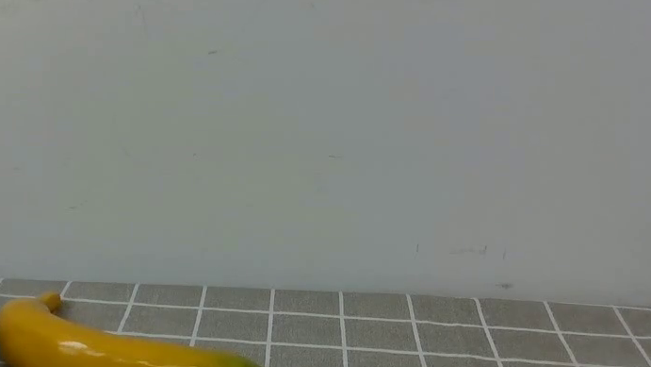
**Roughly how far is point (437, 304) from point (178, 101) in the actual scene in millimetres?**
Approximately 229 millimeters.

**Roughly how far is point (542, 105) from point (266, 260) in the actual scene in millimetres?**
Approximately 214 millimeters.

**Roughly how far is point (366, 305) from point (523, 329) in the actual scene in millimetres?**
Approximately 105 millimeters.

**What's the depth of point (437, 304) in this frame in millimetres?**
Approximately 607 millimeters.

